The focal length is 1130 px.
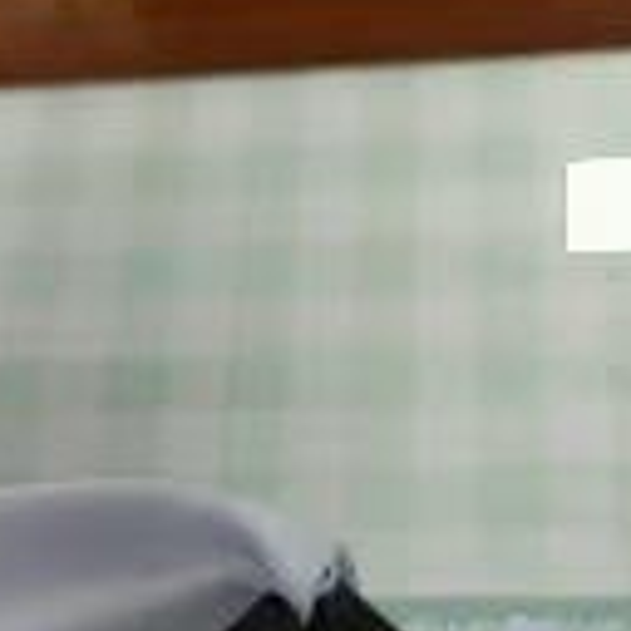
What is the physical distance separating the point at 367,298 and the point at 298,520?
155 mm

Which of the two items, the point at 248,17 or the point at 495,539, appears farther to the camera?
the point at 248,17

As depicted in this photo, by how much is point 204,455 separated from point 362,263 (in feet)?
0.54

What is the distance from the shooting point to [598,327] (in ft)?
2.31

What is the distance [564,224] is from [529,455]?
0.16 meters

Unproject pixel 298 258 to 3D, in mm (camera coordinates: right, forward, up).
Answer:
(-11, 749, 37)

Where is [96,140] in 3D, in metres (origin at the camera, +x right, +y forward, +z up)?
(-0.157, 0.813, 0.125)

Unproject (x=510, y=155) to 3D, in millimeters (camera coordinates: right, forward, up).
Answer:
(131, 770, 107)

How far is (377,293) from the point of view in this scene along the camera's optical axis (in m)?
0.73

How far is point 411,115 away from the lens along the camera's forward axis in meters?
0.79

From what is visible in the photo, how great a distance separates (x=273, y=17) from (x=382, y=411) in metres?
0.34

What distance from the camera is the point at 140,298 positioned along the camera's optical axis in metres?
0.75

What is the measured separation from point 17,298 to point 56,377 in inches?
2.70

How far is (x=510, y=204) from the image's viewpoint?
75.2 cm

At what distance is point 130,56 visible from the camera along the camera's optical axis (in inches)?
33.64

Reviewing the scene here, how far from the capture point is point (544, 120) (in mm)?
782

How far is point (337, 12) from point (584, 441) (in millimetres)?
380

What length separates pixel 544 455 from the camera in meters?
0.67

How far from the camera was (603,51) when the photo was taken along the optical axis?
2.661 ft
